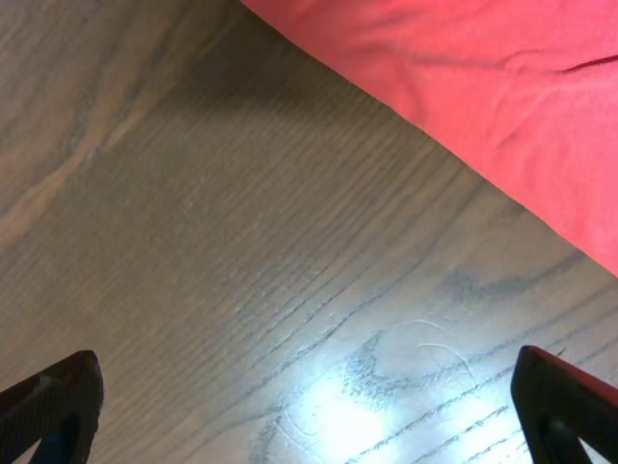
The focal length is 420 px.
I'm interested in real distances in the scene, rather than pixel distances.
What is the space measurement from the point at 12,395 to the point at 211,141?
17.6 centimetres

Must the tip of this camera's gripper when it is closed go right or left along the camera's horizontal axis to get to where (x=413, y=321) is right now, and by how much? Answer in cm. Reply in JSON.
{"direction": "right", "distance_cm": 5.9}

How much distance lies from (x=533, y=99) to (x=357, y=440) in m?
0.209

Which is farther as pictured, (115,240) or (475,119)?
(115,240)

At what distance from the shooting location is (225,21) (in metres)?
0.223

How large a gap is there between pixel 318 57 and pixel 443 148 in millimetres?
82

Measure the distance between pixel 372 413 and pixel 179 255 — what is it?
143 millimetres

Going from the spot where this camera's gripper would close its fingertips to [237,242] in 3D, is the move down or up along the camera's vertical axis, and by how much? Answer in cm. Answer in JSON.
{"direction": "up", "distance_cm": 2.8}

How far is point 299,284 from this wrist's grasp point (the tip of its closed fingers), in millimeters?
140

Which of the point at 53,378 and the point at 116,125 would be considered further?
the point at 116,125

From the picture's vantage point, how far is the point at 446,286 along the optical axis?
22.8cm

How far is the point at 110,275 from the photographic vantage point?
24.4cm

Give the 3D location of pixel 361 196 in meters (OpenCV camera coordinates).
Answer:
(0.028, -0.019, 0.227)

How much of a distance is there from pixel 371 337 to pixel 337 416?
5.2 cm

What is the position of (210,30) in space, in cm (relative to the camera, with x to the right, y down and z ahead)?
(-5.3, -10.9, 22.4)

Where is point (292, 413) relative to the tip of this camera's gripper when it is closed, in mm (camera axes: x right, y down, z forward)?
(-8, 71, 149)

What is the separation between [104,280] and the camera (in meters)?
0.245

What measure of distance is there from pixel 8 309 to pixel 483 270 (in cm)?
28.1

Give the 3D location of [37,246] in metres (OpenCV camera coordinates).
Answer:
(-0.162, 0.009, 0.246)

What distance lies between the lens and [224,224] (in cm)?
23.5

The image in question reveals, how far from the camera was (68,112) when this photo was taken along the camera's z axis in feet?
0.774

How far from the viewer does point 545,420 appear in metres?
0.082

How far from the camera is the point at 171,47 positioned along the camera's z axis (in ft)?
0.745

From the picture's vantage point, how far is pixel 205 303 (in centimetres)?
24.1

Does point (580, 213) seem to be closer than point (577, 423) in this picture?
No

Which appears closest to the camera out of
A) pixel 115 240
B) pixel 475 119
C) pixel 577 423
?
pixel 577 423

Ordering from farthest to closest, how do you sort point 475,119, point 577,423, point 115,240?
point 115,240 → point 475,119 → point 577,423
